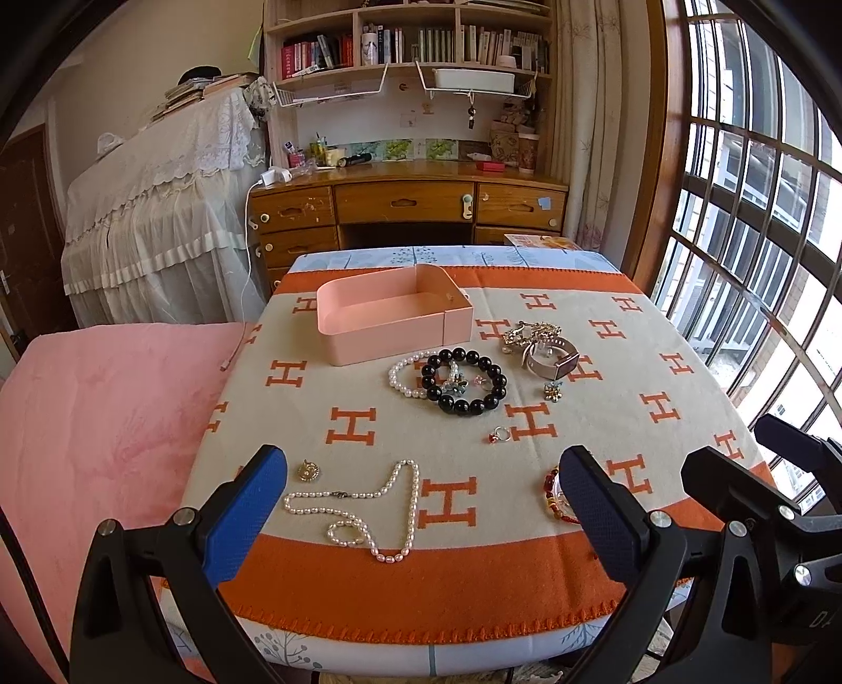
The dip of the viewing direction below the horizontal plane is 39 deg.
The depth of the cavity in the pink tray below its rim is 4 cm.
